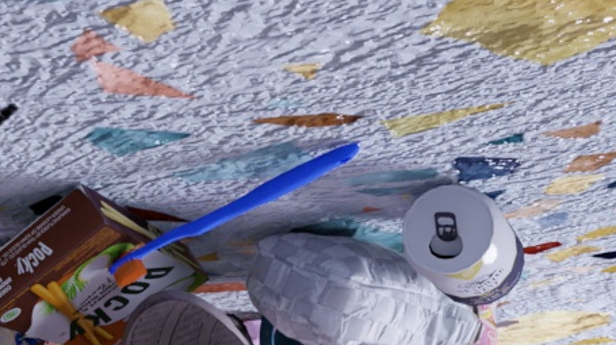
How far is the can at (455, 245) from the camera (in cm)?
82.1
